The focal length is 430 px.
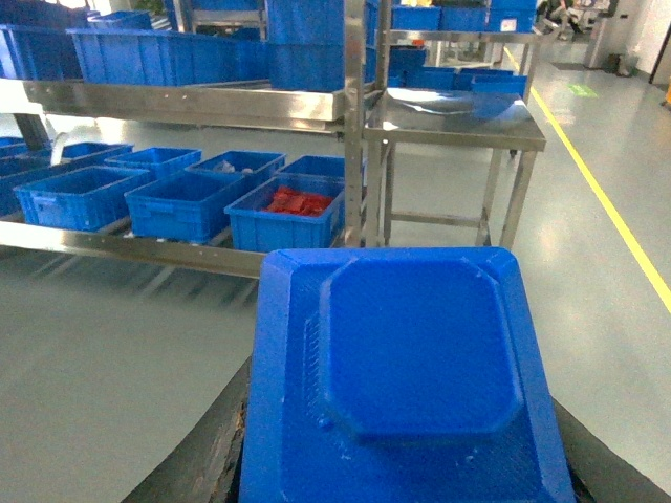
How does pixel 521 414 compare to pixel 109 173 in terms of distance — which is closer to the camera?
pixel 521 414

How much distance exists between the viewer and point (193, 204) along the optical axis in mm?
1534

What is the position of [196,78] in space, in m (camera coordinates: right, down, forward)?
(-0.497, -0.615, 1.397)

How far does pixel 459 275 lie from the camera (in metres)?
0.07

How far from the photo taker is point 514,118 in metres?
1.42

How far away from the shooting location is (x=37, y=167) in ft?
6.71

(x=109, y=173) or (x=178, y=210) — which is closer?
(x=178, y=210)

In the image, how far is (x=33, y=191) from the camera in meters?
1.60

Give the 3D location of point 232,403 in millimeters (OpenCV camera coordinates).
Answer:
(-19, 24, 71)

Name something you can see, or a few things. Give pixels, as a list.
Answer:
- steel table (457,122)
- bottom shelf (158,252)

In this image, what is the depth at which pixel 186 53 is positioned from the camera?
1.32 meters

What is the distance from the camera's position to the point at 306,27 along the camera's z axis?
152.9cm

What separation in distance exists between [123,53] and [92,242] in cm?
72.9

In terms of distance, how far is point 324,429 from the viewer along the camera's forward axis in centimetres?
6.3

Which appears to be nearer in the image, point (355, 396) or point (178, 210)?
point (355, 396)

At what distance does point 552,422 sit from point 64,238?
6.381 feet

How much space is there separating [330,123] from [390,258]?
4.020 feet
